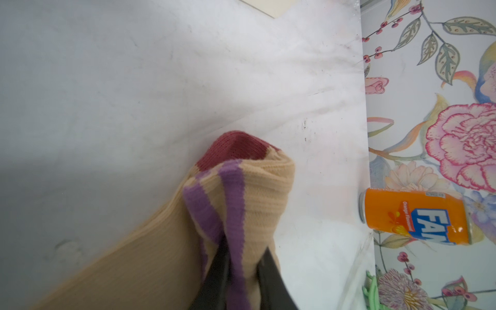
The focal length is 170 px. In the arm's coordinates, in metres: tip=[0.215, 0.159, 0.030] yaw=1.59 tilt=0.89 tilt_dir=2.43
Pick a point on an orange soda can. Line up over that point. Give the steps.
Orange soda can: at (426, 215)
Spot straight below the gripper: (216, 234)
Offset right in the image ~ 0.287 m
Offset up in the image ~ -0.018 m, ignoring height (the point only appears above the landing spot because of the viewpoint)
Image right, in the arm's axes = (cos(yaw), sin(yaw)) = (cos(1.59), sin(1.59)) = (-0.019, 1.000)
Image up, in the arm's axes = (-sin(yaw), cos(yaw)) = (-1.000, -0.019)
Move = offset right * image right + offset up * image up = 0.287 * (-0.019, 1.000) + (-0.018) * (-1.000, -0.019) = (0.013, 0.287) m
Goal = tip + move = (0.215, 0.159) + (0.013, 0.287) = (0.228, 0.446) m
Distance to move = sqrt(0.013**2 + 0.287**2) = 0.287 m
Lined up before the move (within 0.02 m)? 0.287 >= 0.02, so no
